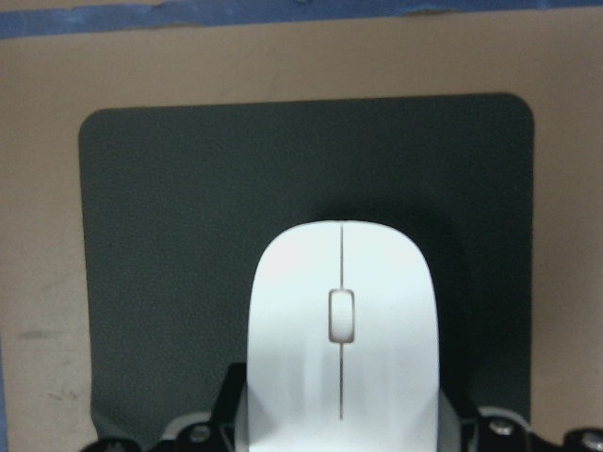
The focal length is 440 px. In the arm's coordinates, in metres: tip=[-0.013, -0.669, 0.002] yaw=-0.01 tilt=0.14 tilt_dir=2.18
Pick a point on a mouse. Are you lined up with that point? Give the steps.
Mouse: at (344, 352)
Going straight down, the gripper lands at: (335, 383)
Error right in the picture ≈ 0.004 m
Error up in the picture ≈ 0.019 m
Picture right, in the arm's axes = (cos(yaw), sin(yaw)) = (cos(-0.01), sin(-0.01)) = (1.000, -0.010)
Picture up, in the arm's axes = (-sin(yaw), cos(yaw)) = (0.010, 1.000)
Move = error right × picture right + error up × picture up = 0.004 × (1.000, -0.010) + 0.019 × (0.010, 1.000) = (0.004, 0.019) m
Goal = tip + move = (-0.013, -0.669) + (0.004, 0.019) = (-0.009, -0.650) m
Distance to move = √(0.004² + 0.019²) = 0.019 m
Lined up (within 0.02 m)? 0.019 < 0.02, so yes
